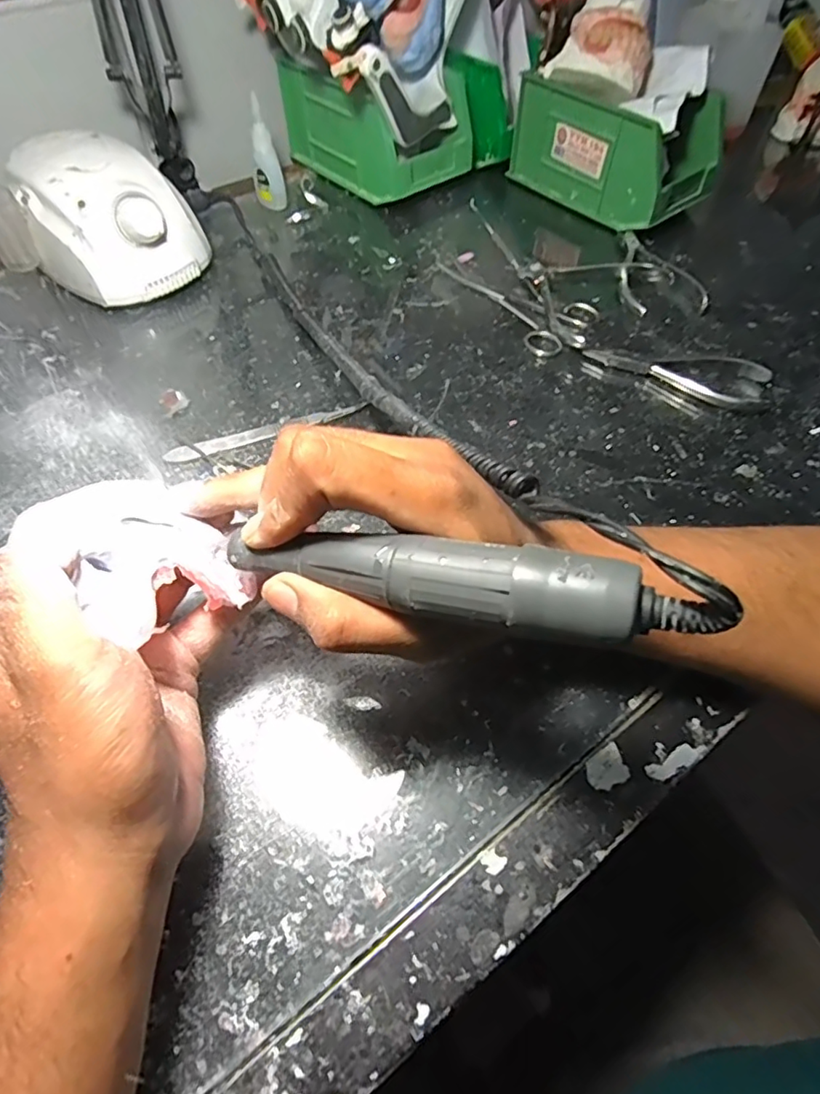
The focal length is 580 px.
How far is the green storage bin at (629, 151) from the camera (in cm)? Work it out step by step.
Endpoints: (511, 151), (723, 151)
True size ≈ 19.9 cm
Size in pixels = 723 - 511 = 212 px
Depth = focal length · true size / size in pixels = 580 · 19.9 / 212 = 54.4 cm
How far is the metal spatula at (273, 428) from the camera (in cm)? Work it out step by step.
Endpoints: (162, 459), (363, 409)
True size ≈ 13.4 cm
Size in pixels = √((363 - 162)² + (459 - 409)²) = 207 px
Depth = focal length · true size / size in pixels = 580 · 13.4 / 207 = 37.5 cm
